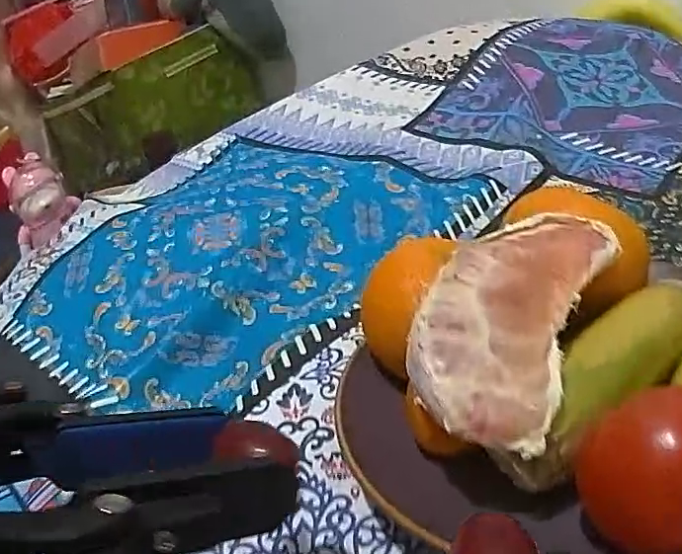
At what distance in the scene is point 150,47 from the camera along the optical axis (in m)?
1.413

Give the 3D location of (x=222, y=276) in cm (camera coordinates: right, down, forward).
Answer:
(-6.5, -0.2, 33.3)

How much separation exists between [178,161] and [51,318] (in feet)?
0.688

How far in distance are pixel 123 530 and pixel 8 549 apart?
0.073 feet

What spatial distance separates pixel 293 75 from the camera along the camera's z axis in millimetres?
1650

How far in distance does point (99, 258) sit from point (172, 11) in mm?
1304

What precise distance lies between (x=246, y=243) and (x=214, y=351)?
0.246 ft

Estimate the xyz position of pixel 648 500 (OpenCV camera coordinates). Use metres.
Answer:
(0.075, 0.053, 0.129)

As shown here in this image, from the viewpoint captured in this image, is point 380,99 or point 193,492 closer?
point 193,492

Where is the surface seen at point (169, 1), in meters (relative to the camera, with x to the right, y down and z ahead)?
(-0.467, -0.720, 1.428)

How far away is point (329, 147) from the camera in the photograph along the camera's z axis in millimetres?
474

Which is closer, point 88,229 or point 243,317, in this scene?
point 243,317

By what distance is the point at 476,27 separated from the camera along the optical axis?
0.545 metres

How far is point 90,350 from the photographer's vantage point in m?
0.332

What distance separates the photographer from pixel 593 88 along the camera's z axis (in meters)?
0.455

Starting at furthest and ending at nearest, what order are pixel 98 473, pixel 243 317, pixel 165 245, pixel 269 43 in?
pixel 269 43 → pixel 165 245 → pixel 243 317 → pixel 98 473

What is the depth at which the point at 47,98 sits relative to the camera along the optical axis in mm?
1482

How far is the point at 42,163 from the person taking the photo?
3.020 ft

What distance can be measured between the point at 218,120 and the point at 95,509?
5.189ft

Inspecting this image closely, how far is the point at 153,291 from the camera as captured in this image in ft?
1.132

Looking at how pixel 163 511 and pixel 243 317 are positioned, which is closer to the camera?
pixel 163 511

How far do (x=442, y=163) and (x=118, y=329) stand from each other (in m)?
0.238

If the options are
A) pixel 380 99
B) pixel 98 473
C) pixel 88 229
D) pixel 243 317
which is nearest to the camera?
pixel 98 473
